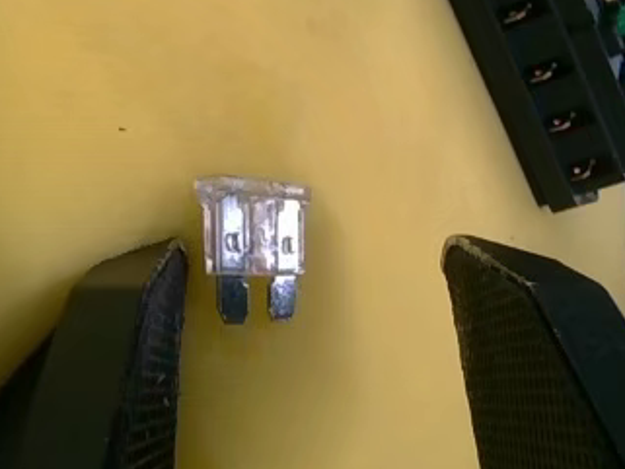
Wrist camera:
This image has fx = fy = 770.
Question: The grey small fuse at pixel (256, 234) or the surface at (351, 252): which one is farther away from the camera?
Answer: The surface at (351, 252) sits farther back.

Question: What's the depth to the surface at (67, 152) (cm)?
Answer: 8.5 cm or so.

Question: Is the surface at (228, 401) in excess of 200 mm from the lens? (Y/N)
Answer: N

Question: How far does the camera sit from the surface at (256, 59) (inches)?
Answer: It's roughly 4.7 in from the lens.

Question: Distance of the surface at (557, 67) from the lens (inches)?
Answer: It's 8.3 in away.

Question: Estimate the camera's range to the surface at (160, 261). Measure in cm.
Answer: Maybe 8.3 cm.

